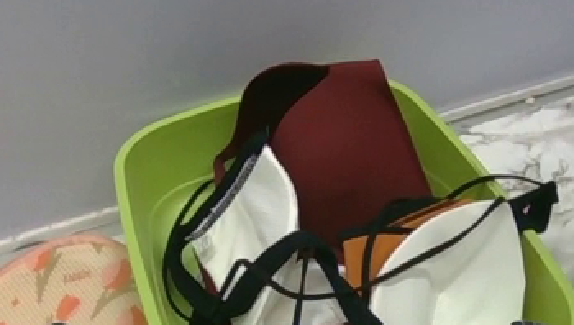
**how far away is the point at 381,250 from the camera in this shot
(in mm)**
475 millimeters

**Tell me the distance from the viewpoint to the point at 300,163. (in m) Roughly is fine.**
0.53 meters

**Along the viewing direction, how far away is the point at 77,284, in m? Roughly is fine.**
0.55 meters

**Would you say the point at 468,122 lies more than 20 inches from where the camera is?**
Yes

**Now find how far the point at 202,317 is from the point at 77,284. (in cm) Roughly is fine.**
10 centimeters

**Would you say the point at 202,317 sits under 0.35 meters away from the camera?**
No

